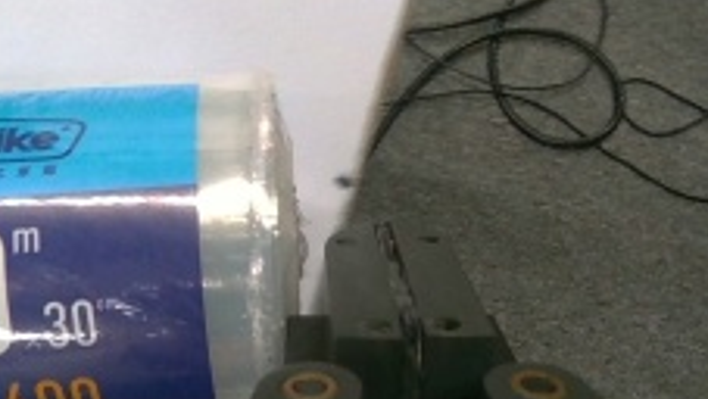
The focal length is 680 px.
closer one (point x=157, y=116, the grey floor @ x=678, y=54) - Point x=157, y=116.
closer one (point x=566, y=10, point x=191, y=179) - Point x=191, y=179.
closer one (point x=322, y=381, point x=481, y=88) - Point x=322, y=381.
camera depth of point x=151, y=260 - 9.9 centimeters.
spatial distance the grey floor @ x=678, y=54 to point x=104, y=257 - 105.1 centimeters.
